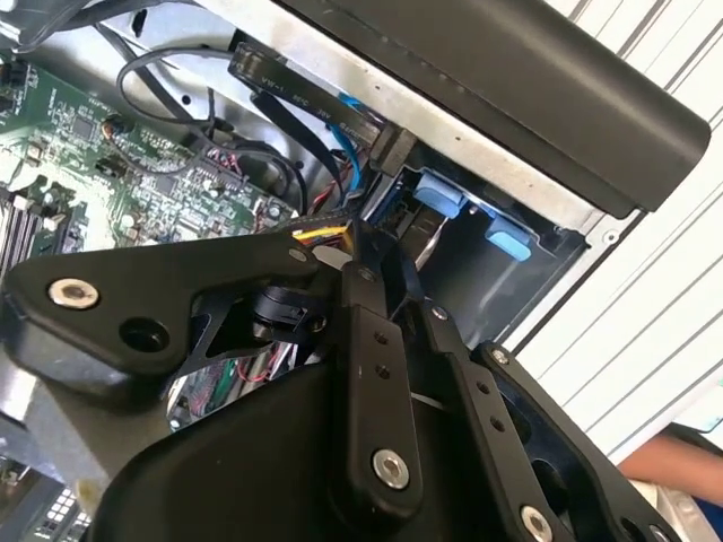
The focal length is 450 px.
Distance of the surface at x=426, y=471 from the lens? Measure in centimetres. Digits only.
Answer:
7.5
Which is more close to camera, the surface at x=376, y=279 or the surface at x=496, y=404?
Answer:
surface at x=496, y=404
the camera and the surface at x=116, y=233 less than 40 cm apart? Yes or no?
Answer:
Yes.
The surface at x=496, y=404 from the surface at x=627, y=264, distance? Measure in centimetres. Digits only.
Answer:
30.6
